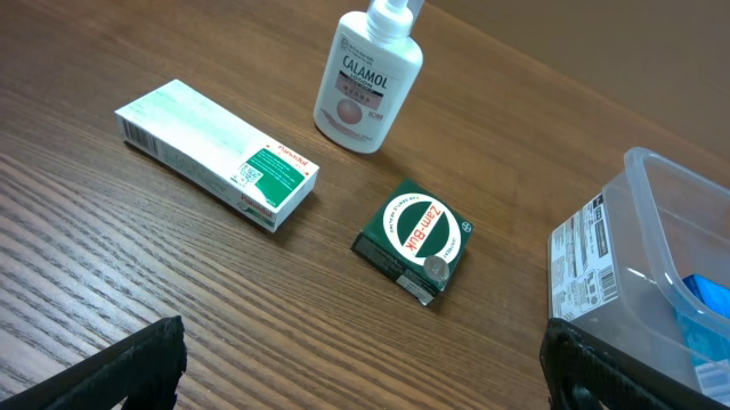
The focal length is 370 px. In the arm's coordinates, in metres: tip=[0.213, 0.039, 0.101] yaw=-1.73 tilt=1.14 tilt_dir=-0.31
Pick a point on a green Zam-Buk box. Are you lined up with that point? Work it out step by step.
Green Zam-Buk box: at (412, 240)
Spot straight below the gripper: (288, 408)
Gap right in the image ≈ 0.062 m
Gap up in the image ≈ 0.097 m
Image right, in the arm's axes = (cos(yaw), sin(yaw)) = (cos(-1.73), sin(-1.73)) = (-0.159, -0.987)
Image up, in the arm's axes = (-sin(yaw), cos(yaw)) = (0.987, -0.159)
Move = gap right * image right + gap up * image up = 0.062 * (-0.159, -0.987) + 0.097 * (0.987, -0.159) = (0.086, -0.077) m
New position = tip + move = (0.213, 0.039) + (0.086, -0.077) = (0.299, -0.038) m
Distance to move = sqrt(0.086^2 + (-0.077)^2) = 0.115 m
Lined up (within 0.02 m)? 0.115 >= 0.02, so no
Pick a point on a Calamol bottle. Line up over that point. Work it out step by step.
Calamol bottle: at (376, 56)
Spot straight below the gripper: (288, 408)
Gap right in the image ≈ 0.016 m
Gap up in the image ≈ 0.191 m
Image right, in the arm's axes = (cos(yaw), sin(yaw)) = (cos(-1.73), sin(-1.73)) = (-0.159, -0.987)
Image up, in the arm's axes = (-sin(yaw), cos(yaw)) = (0.987, -0.159)
Move = gap right * image right + gap up * image up = 0.016 * (-0.159, -0.987) + 0.191 * (0.987, -0.159) = (0.186, -0.046) m
New position = tip + move = (0.213, 0.039) + (0.186, -0.046) = (0.399, -0.007) m
Distance to move = sqrt(0.186^2 + (-0.046)^2) = 0.192 m
Lined up already (within 0.02 m)? 0.192 >= 0.02, so no
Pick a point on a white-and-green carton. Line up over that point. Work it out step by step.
White-and-green carton: at (176, 124)
Spot straight below the gripper: (288, 408)
Gap right in the image ≈ -0.096 m
Gap up in the image ≈ 0.150 m
Image right, in the arm's axes = (cos(yaw), sin(yaw)) = (cos(-1.73), sin(-1.73)) = (-0.159, -0.987)
Image up, in the arm's axes = (-sin(yaw), cos(yaw)) = (0.987, -0.159)
Move = gap right * image right + gap up * image up = -0.096 * (-0.159, -0.987) + 0.150 * (0.987, -0.159) = (0.163, 0.071) m
New position = tip + move = (0.213, 0.039) + (0.163, 0.071) = (0.376, 0.110) m
Distance to move = sqrt(0.163^2 + 0.071^2) = 0.178 m
Lined up already (within 0.02 m)? 0.178 >= 0.02, so no
